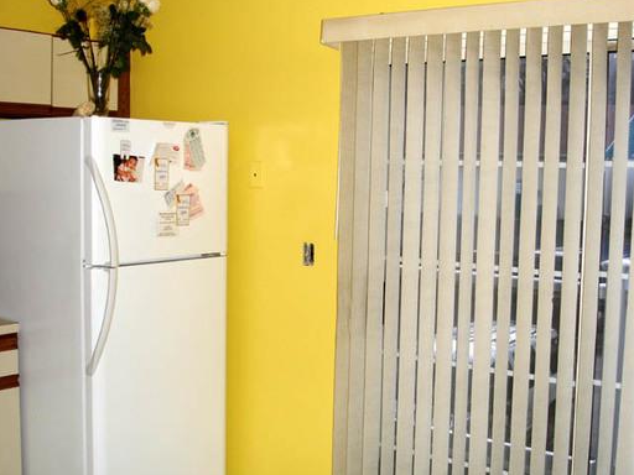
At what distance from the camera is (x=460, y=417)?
9.41 feet

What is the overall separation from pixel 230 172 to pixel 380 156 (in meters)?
0.93

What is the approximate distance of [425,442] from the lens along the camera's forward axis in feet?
9.72

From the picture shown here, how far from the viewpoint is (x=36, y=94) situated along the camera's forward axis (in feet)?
11.5

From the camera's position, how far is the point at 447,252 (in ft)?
9.38

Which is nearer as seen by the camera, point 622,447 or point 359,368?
point 622,447

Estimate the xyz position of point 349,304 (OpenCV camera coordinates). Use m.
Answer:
(0.14, 0.28, 3.13)

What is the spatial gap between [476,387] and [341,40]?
1.49 metres

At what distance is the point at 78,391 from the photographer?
3049 millimetres

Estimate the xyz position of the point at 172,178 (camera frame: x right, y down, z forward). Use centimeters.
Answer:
(-62, -25, 321)

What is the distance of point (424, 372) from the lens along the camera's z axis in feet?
9.65

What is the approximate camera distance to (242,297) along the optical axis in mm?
3625

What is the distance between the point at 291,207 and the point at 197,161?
471mm

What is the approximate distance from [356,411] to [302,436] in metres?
0.44

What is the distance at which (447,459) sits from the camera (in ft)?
9.59

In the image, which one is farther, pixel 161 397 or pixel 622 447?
pixel 161 397

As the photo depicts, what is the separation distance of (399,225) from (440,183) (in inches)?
9.6

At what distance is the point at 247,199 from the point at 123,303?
2.68 ft

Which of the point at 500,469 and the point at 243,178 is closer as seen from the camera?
the point at 500,469

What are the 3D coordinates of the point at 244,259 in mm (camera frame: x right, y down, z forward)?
(-349, 104, 3609)

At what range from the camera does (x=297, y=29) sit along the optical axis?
3.34 meters
